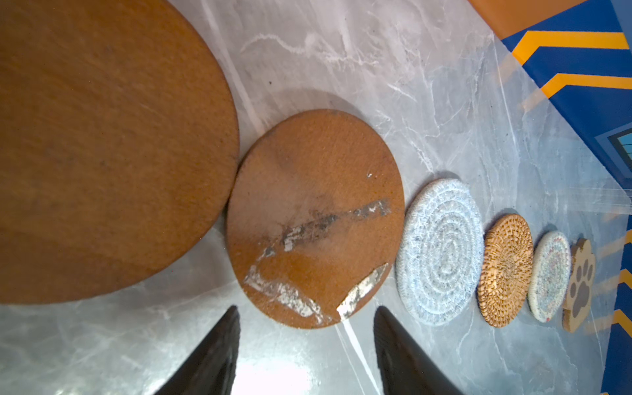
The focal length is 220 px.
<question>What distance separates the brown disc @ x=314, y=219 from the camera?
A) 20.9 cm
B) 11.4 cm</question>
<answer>B</answer>
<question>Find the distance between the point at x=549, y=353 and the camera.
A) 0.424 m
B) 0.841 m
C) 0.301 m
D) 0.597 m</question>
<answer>C</answer>
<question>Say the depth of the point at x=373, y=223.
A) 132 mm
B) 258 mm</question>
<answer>A</answer>
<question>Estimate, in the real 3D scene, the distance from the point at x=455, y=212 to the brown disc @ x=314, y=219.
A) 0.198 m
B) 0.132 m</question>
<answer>B</answer>
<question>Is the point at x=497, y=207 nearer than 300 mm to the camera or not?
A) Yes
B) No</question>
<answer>A</answer>
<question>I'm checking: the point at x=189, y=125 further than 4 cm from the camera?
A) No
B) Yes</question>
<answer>B</answer>
